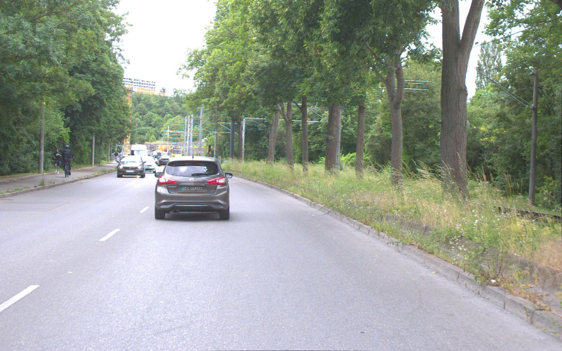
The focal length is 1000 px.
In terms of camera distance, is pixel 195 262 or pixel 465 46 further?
pixel 465 46

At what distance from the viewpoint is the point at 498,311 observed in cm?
1008

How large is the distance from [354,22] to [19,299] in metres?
14.1

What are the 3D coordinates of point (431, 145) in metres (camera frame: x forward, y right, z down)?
(76.78, 11.65, -1.98)

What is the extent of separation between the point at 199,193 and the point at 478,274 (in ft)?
40.0

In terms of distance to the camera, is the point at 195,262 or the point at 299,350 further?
the point at 195,262

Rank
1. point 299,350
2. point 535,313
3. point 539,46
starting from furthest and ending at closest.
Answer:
point 539,46 → point 535,313 → point 299,350

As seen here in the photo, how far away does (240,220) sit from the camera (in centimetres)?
2369

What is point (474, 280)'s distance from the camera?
38.6ft

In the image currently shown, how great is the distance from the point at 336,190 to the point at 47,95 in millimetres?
23583

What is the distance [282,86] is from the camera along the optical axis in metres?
44.8

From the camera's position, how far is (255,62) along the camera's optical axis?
54612mm

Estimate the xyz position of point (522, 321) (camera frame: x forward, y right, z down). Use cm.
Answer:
(946, 229, 140)

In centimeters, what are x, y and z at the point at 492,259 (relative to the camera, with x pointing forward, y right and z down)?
(1281, 272, 111)

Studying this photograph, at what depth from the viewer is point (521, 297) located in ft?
33.5

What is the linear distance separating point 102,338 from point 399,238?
9.91 metres

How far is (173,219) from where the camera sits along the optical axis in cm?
2341

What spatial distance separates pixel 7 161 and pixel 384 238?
1480 inches

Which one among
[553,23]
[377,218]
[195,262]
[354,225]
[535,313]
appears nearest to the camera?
[535,313]

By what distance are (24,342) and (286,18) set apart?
62.0 ft

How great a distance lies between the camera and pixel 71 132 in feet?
226

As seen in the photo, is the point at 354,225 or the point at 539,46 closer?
the point at 354,225

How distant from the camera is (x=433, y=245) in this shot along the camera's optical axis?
15132 millimetres
